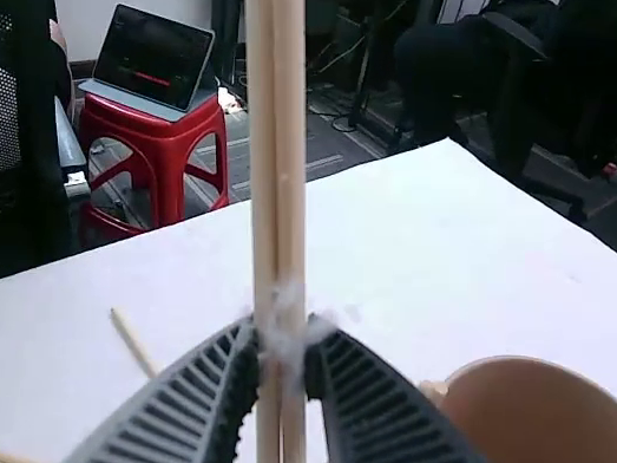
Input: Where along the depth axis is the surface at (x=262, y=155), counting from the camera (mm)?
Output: Around 112mm.
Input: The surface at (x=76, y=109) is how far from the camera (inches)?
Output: Around 50.0in.
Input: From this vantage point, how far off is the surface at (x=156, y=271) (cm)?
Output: Around 43.6cm.
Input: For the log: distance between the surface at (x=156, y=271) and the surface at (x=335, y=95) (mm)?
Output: Around 2166mm.
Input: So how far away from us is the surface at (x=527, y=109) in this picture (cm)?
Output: Around 161.0cm.
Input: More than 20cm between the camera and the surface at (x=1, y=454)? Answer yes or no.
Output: Yes.
